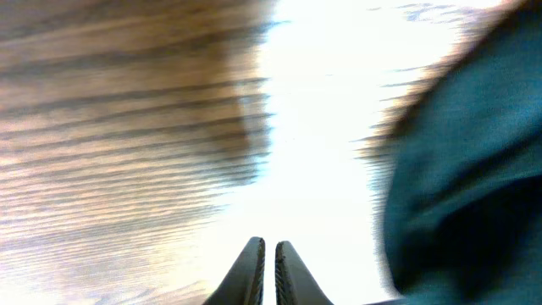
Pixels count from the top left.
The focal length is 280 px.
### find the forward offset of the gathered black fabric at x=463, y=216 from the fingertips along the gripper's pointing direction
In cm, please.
2.2 centimetres

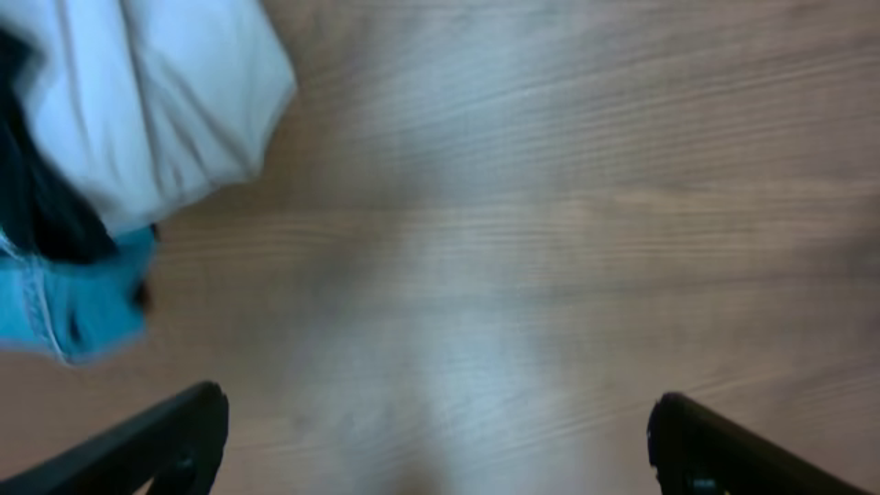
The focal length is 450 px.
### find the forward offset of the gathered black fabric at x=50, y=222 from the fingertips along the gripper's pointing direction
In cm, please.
12.2 centimetres

